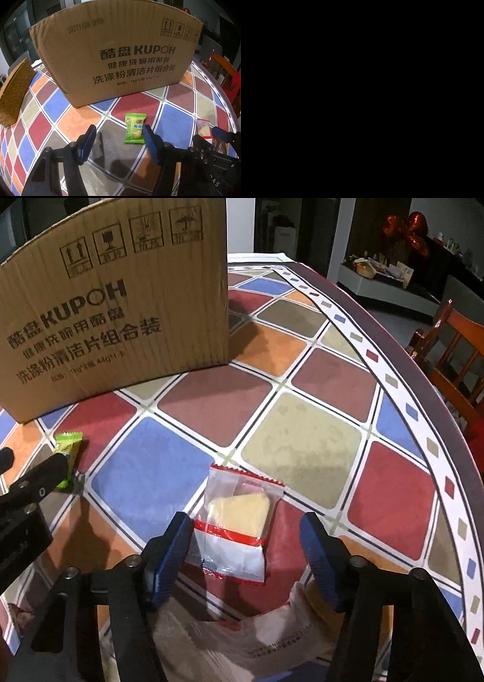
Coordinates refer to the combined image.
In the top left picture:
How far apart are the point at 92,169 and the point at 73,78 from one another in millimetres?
124

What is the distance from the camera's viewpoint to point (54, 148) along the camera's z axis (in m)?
0.114

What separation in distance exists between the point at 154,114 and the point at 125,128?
0.052 metres

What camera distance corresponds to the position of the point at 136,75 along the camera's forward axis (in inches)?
4.96

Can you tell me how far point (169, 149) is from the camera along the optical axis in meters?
0.066

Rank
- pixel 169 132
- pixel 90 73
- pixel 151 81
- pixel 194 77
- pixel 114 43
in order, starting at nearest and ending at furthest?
1. pixel 114 43
2. pixel 90 73
3. pixel 169 132
4. pixel 151 81
5. pixel 194 77

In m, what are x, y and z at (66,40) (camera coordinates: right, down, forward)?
(-0.048, -0.057, 0.061)

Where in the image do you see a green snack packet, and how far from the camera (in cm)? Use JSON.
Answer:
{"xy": [135, 128], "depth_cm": 12.0}

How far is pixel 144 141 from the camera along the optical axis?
11.5 cm

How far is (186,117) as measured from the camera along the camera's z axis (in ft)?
0.438

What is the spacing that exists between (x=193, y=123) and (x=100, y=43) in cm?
18.7

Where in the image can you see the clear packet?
(203,128)

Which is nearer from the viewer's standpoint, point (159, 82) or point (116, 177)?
point (116, 177)

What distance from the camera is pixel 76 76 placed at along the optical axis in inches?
3.89

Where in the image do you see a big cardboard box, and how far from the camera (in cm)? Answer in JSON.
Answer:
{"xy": [114, 49], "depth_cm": 8.5}

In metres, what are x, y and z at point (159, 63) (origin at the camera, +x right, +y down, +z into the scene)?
(0.058, -0.056, 0.116)

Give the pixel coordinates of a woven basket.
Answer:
(13, 92)

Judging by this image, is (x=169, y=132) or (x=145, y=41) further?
(x=169, y=132)

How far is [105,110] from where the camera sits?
152mm

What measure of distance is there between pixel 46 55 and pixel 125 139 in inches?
5.61

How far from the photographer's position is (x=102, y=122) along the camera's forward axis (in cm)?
14.1
